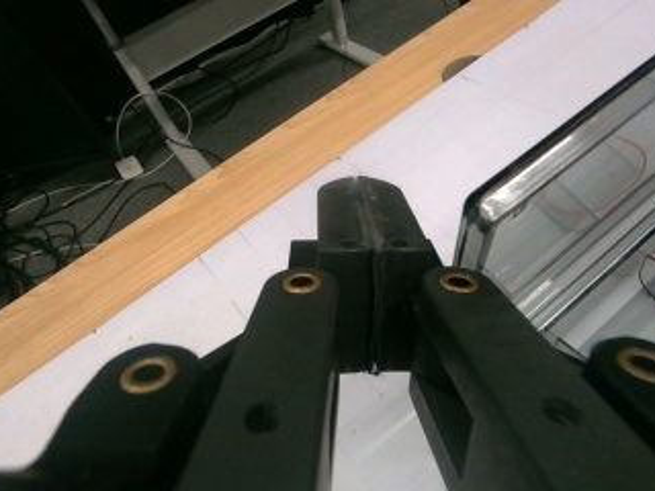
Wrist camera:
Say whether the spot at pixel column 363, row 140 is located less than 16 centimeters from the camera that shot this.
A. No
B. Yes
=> A
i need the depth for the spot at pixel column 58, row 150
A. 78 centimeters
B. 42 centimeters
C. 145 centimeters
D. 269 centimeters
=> C
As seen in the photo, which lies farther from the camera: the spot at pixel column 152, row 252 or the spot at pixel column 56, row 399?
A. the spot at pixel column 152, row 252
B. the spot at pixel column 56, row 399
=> A
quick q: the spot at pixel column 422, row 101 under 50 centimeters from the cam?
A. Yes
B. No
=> A
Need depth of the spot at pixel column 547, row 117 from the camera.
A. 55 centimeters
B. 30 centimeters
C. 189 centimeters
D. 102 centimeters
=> B
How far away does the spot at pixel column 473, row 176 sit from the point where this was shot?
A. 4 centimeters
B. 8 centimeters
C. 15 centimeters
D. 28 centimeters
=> D
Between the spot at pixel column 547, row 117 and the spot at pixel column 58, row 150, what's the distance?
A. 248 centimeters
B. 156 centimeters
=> B
